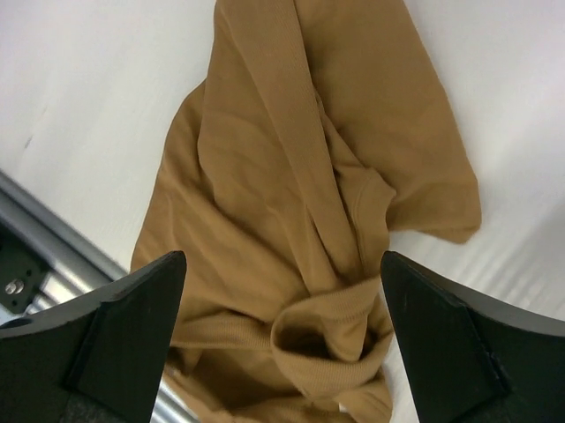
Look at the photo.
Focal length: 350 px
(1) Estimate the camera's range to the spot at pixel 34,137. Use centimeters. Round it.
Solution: Close to 32 centimeters.
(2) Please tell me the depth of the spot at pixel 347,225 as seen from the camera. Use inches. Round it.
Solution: That's 9 inches.
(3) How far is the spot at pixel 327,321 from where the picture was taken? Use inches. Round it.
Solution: 10 inches from the camera.
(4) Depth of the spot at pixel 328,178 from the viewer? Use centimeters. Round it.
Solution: The camera is 23 centimeters from the spot at pixel 328,178.
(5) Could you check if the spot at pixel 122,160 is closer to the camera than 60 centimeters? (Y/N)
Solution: Y.
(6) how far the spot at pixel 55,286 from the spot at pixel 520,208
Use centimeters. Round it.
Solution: It's about 41 centimeters.
